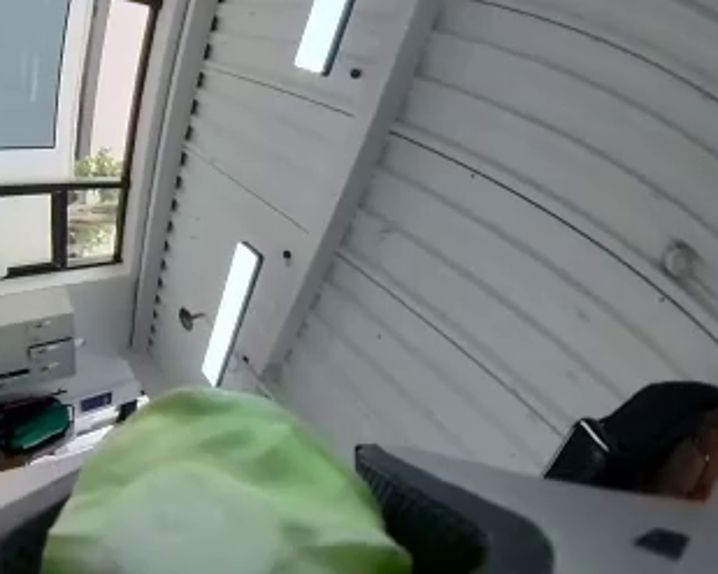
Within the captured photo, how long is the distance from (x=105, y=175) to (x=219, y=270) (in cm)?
143.4

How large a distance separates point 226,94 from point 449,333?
83.70 inches

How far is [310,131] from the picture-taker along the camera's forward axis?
74.55 inches

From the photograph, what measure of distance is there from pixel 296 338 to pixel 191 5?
2543 mm

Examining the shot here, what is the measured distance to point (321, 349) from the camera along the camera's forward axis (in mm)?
2105

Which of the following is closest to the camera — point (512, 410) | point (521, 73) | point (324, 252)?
point (521, 73)

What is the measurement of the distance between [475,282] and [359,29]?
4.447 feet

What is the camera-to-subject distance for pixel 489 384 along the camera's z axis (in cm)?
161.4

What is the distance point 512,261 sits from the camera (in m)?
1.49

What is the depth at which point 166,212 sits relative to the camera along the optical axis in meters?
2.80

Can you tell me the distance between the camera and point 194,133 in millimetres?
2451

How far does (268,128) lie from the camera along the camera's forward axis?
2.05 meters

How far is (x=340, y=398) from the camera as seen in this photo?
6.833ft

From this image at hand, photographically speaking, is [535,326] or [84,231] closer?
[535,326]

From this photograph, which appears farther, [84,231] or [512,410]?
[84,231]

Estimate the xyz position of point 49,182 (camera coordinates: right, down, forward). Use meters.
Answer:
(-2.452, -0.902, 2.045)

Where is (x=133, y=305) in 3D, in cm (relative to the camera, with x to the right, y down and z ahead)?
(-235.3, 21.2, 318.2)

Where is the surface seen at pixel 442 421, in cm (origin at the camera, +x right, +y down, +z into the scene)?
(43.4, 65.5, 175.5)

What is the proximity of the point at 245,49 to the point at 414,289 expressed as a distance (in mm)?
1906

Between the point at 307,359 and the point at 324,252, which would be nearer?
the point at 324,252

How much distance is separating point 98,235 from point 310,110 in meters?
2.37

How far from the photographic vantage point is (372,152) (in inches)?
64.20

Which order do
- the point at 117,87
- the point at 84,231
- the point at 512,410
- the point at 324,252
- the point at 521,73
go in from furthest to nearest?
the point at 84,231 → the point at 117,87 → the point at 324,252 → the point at 512,410 → the point at 521,73
